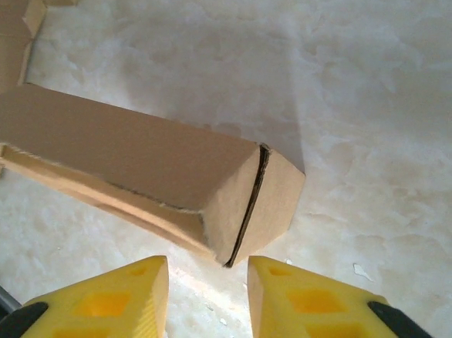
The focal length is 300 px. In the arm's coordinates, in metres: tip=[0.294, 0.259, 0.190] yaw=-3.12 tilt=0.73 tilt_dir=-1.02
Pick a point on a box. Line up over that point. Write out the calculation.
Box: at (217, 193)
Spot straight below the gripper: (231, 259)
Offset right in the image ~ 0.006 m (measured in the arm's xy plane; from this camera angle, the point appears left of the landing spot)
Offset up in the image ~ 0.024 m
Image right, in the arm's axes = (cos(yaw), sin(yaw)) = (cos(-3.12), sin(-3.12)) = (-1.000, -0.022)
Image up, in the arm's axes = (-sin(yaw), cos(yaw)) = (0.022, -1.000)
Move = offset right * image right + offset up * image up = 0.006 * (-1.000, -0.022) + 0.024 * (0.022, -1.000) = (-0.005, -0.024) m
Target = tip + move = (0.294, 0.259) + (-0.005, -0.024) = (0.289, 0.235) m
Length of the move = sqrt((-0.005)**2 + (-0.024)**2) = 0.025 m
Lined up before the move (within 0.02 m)? 0.025 >= 0.02, so no
